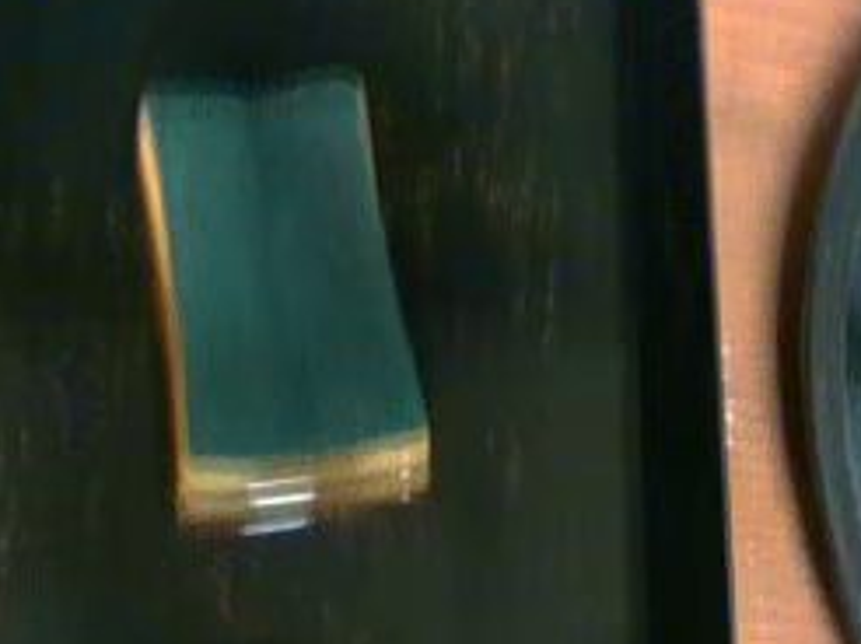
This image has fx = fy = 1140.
To push the sponge off the farther of the photo's left and right edges, which side of it do I poke, left or right? Left.
After a quarter turn to the right, which edge would the sponge be closer to, the top or bottom? Top.
